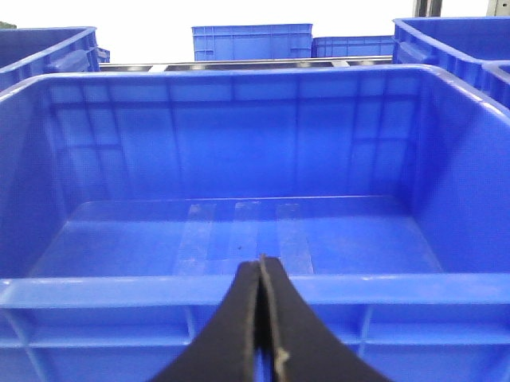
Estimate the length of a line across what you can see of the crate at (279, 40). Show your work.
Physical span ≈ 35.9 cm
Edges: (194, 43), (311, 40)
Apparent span = √((311 - 194)² + (43 - 40)²) = 117 px
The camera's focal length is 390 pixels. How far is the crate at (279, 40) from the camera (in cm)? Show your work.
Distance = focal length × physical span / apparent span = 390 × 35.9 / 117 = 119.7 cm
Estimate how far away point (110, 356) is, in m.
0.170
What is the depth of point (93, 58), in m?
0.656
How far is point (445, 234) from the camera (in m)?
0.356
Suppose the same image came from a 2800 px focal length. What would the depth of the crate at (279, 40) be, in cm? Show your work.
Distance = focal length × physical span / apparent span = 2800 × 35.9 / 117 = 859.1 cm
